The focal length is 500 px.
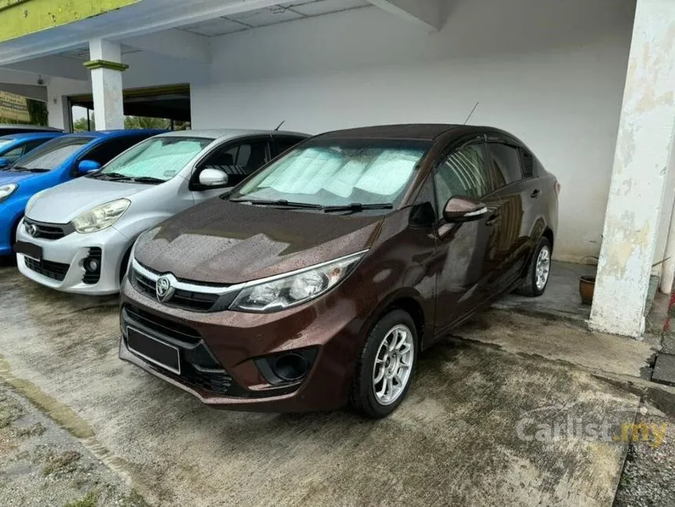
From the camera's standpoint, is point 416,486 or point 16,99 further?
point 16,99

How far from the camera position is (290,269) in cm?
236

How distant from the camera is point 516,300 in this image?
187 inches

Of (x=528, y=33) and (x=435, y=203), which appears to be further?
(x=528, y=33)

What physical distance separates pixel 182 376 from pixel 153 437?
1.36 ft

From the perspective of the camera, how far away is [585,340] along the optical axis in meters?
3.86

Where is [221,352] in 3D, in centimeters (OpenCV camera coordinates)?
(-53, 45, 230)

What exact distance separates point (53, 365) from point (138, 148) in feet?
8.99

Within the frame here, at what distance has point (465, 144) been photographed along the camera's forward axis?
3475 millimetres

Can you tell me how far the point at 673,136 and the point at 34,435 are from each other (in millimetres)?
4439

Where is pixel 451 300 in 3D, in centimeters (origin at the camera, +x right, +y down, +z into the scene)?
(71, 29, 314)

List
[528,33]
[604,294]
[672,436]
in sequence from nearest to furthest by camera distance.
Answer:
[672,436] → [604,294] → [528,33]

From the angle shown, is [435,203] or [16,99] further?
[16,99]

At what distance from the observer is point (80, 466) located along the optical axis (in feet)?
7.77

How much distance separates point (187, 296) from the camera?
95.7 inches

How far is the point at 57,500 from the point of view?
2.15m

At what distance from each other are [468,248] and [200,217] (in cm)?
171

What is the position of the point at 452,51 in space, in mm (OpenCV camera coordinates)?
(1575, -2763, 6895)

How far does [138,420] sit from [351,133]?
2.38 m

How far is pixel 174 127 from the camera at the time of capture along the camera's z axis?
26.4 m

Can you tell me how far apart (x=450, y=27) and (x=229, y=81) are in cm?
463

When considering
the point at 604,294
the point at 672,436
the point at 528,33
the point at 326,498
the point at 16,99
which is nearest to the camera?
the point at 326,498

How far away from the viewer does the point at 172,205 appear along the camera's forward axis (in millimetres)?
4465
